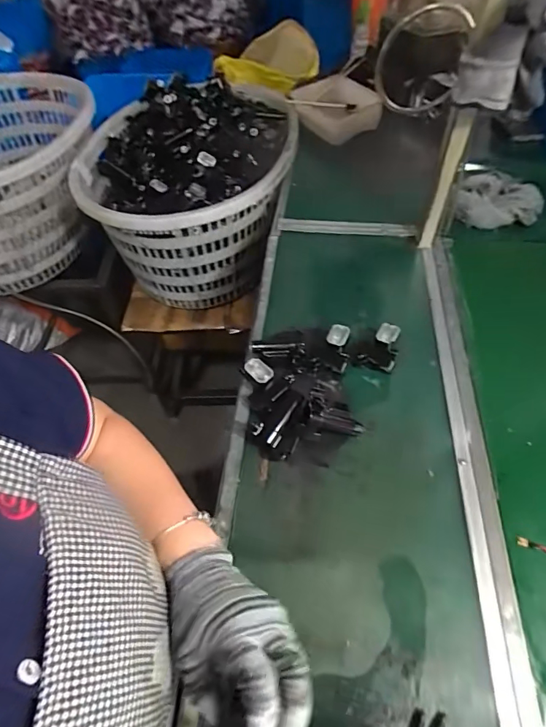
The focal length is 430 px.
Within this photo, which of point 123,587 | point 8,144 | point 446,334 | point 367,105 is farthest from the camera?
point 8,144

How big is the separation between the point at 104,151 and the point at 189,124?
22.6 cm

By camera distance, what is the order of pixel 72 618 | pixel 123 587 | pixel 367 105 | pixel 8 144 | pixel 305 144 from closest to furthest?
1. pixel 72 618
2. pixel 123 587
3. pixel 367 105
4. pixel 305 144
5. pixel 8 144

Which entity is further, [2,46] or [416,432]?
[2,46]

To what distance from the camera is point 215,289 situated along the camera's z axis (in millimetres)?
1037

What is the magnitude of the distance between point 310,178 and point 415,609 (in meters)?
1.083

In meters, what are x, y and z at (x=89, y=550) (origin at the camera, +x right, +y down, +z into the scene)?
(-0.114, 0.116, 0.266)

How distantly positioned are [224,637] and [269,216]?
0.917 metres

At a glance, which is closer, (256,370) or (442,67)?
(256,370)

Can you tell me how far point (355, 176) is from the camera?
114.3cm

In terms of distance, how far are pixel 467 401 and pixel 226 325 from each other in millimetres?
627

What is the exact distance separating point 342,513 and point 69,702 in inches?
13.15

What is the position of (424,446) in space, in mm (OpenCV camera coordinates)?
(194, 107, 548)

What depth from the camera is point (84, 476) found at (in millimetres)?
295

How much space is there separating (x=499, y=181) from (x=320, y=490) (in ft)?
2.496

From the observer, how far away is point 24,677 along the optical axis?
209 millimetres

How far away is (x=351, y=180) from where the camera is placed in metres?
1.157

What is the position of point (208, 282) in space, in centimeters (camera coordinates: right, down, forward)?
(-15.1, -19.2, 100.9)

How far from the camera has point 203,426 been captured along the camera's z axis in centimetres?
138.7

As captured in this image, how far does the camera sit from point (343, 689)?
0.403 meters

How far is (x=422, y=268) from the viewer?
0.714m

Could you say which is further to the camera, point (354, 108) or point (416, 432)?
point (354, 108)

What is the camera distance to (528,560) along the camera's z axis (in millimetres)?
461
